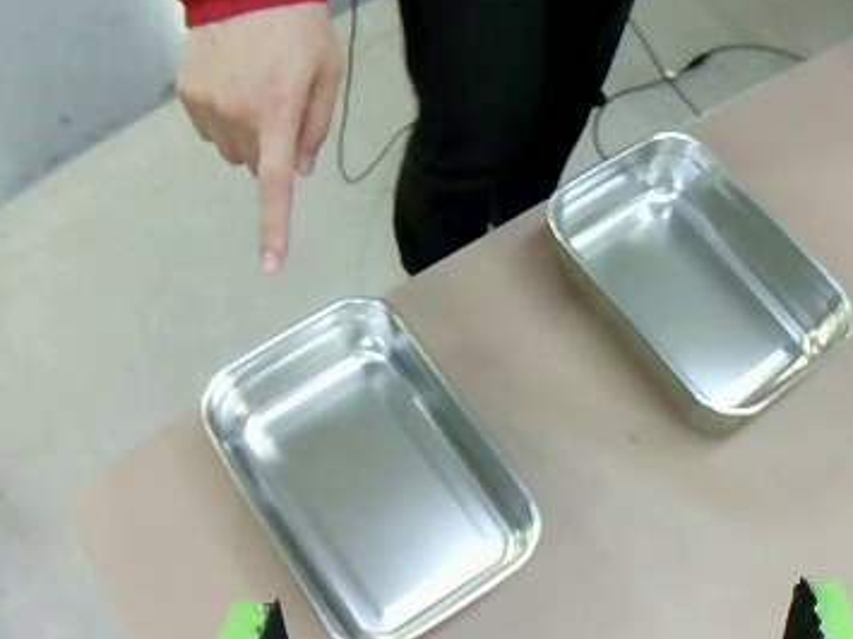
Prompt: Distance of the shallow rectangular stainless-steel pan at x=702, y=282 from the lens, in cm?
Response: 57.6 centimetres

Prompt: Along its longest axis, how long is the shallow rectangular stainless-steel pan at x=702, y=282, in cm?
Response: 18.5 centimetres

